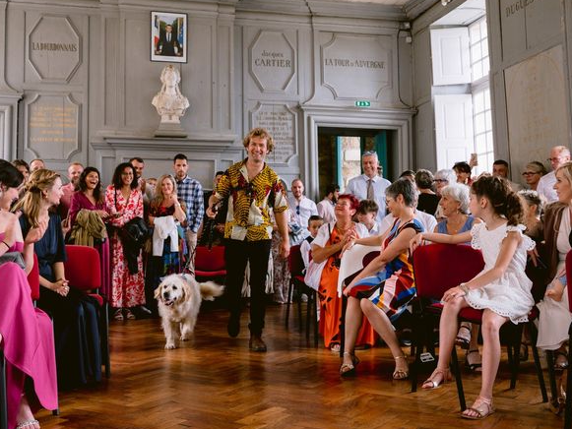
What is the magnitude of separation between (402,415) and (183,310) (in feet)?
7.18

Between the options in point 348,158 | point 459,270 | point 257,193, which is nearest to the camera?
point 459,270

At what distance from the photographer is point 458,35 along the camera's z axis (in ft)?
28.8

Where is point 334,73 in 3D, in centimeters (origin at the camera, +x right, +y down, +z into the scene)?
(74, -216, 907)

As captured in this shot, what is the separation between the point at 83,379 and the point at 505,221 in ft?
7.53

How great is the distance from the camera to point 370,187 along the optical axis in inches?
285

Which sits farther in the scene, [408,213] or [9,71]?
[9,71]

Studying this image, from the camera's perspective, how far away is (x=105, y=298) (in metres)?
3.51

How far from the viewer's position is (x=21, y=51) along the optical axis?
799cm

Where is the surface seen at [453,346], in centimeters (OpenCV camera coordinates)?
(79, 63, 284)

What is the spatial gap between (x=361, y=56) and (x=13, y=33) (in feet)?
16.5

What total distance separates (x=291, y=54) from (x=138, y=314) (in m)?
4.82

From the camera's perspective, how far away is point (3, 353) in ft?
6.71

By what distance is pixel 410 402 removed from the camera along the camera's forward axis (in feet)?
9.26

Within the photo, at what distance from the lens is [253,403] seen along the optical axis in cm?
281

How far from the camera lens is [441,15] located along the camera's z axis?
27.9 feet

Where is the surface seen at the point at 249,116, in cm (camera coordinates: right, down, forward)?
(-54, -144, 871)

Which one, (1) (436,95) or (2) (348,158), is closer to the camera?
(1) (436,95)

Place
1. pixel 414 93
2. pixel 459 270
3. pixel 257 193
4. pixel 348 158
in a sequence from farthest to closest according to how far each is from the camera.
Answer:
pixel 348 158
pixel 414 93
pixel 257 193
pixel 459 270

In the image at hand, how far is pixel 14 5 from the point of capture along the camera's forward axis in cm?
799

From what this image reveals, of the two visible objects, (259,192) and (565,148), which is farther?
(565,148)

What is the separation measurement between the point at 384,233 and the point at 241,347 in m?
1.34

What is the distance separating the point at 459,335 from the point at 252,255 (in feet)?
4.79
